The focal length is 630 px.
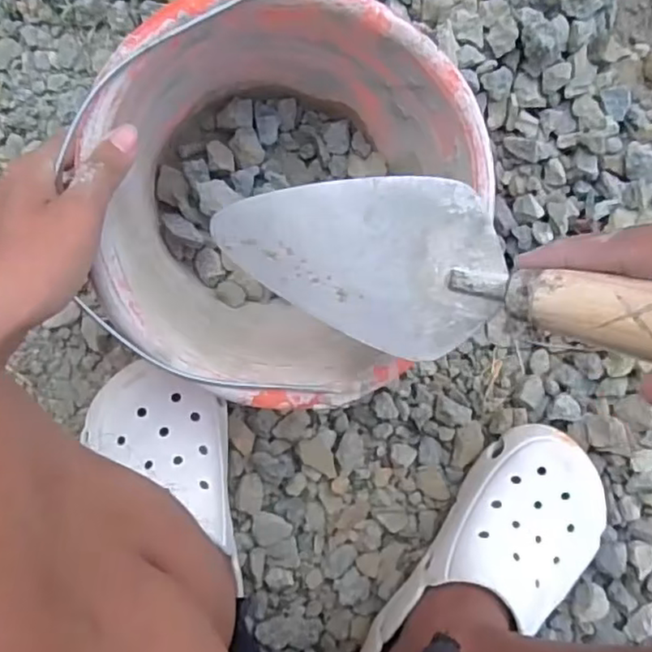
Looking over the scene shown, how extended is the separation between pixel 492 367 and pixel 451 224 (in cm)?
27.9

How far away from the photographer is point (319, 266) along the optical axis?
33.7 cm

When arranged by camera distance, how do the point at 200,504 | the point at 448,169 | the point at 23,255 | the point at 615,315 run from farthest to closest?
the point at 200,504 → the point at 448,169 → the point at 23,255 → the point at 615,315

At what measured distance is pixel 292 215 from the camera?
13.41 inches

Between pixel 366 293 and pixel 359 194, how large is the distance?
0.05m

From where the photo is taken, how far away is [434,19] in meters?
0.50

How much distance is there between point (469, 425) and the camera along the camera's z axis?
0.56 metres

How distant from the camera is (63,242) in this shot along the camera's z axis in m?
0.30

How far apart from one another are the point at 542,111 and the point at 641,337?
1.097ft

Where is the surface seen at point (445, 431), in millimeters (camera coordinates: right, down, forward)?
(105, 92, 560)

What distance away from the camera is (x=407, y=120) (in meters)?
0.42

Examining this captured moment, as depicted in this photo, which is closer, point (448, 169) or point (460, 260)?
point (460, 260)

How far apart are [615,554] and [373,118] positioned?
1.327 ft

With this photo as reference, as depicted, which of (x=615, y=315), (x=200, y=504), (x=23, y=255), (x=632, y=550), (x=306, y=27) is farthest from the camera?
(x=632, y=550)

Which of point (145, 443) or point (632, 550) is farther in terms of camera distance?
point (632, 550)

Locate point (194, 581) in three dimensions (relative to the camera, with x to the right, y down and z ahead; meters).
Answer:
(-0.035, 0.068, 0.171)

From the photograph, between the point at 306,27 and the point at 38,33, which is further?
the point at 38,33

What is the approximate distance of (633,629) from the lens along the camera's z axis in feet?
1.76

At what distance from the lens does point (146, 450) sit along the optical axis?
471 millimetres

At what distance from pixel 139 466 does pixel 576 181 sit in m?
0.42

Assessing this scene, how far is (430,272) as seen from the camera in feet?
1.03

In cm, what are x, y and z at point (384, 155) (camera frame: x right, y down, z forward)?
(4.4, -12.8, 46.7)

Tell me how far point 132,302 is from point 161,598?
0.759 feet
